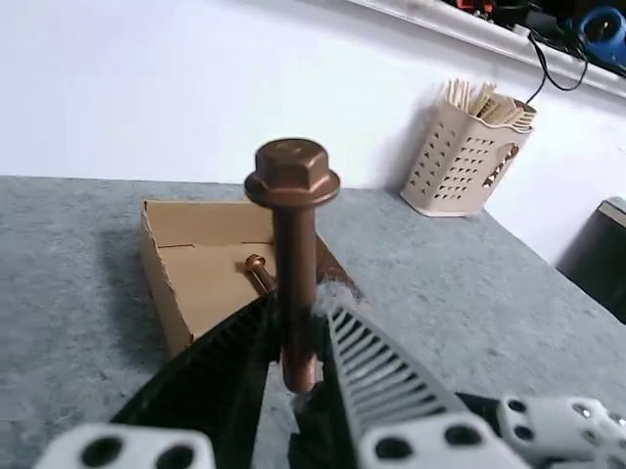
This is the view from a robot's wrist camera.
Along the camera's viewing axis, the bolt at column 293, row 244 is 10.0 centimetres out.
Of the surface at column 6, row 105 and the surface at column 15, row 356, the one farther from the camera is the surface at column 6, row 105.
Going straight from the surface at column 15, row 356 to the bolt at column 293, row 244 covers 27.4 centimetres.
The distance of the surface at column 34, row 175 from the surface at column 53, row 121 is about 6.1 centimetres.
